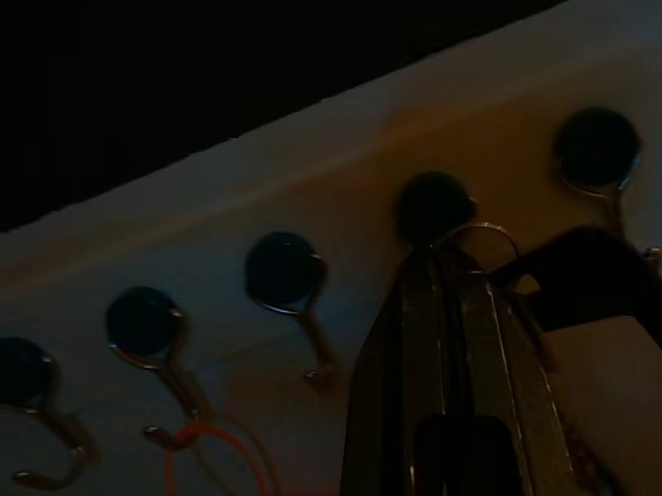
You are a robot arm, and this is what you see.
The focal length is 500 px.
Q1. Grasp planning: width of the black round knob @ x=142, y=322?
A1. About 2.0 centimetres

